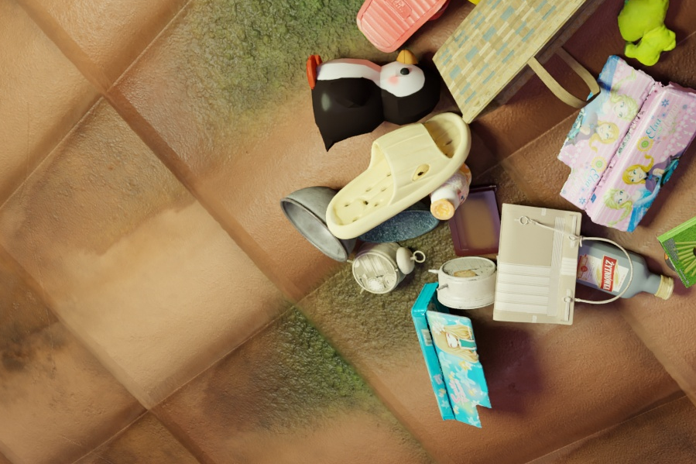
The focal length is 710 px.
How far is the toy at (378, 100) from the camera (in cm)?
103.6
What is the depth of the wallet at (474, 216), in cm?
114.2
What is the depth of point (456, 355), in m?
1.139
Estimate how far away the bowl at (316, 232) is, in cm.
115.9
